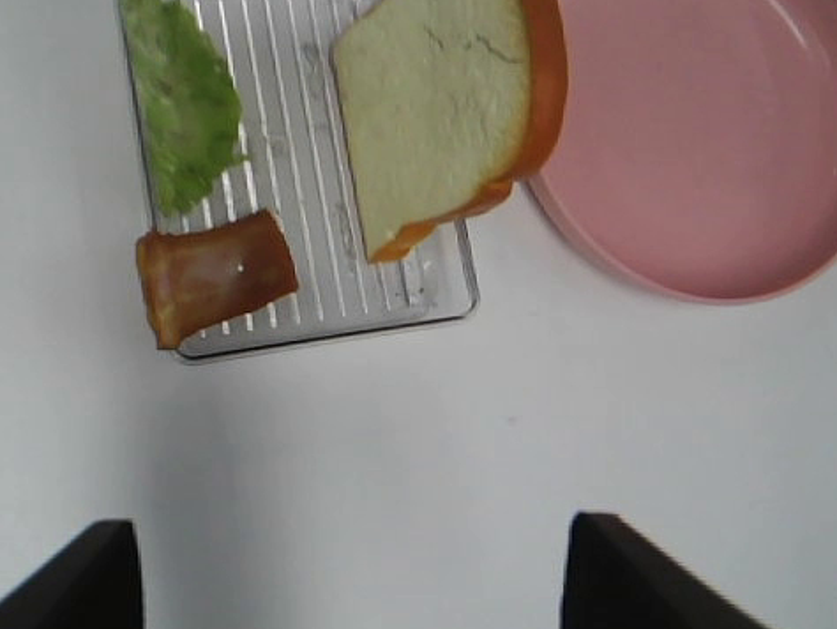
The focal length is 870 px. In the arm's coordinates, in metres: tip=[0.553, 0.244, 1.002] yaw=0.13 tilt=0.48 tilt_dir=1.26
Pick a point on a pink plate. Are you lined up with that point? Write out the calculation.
Pink plate: pixel (712, 170)
Where the gripper would land: (200, 459)
Offset right in the image ≈ 0.263 m
Offset up in the image ≈ 0.153 m
Image right, in the arm's axes = (cos(yaw), sin(yaw)) = (cos(0.13), sin(0.13)) = (0.992, 0.130)
Image up, in the arm's axes = (-sin(yaw), cos(yaw)) = (-0.130, 0.992)
Move = offset right × image right + offset up × image up = 0.263 × (0.992, 0.130) + 0.153 × (-0.130, 0.992) = (0.241, 0.186) m
Target = tip + move = (0.553, 0.244) + (0.241, 0.186) = (0.794, 0.430) m
Distance to move = √(0.241² + 0.186²) = 0.304 m
Lined up (within 0.02 m)? 0.304 ≥ 0.02, so no
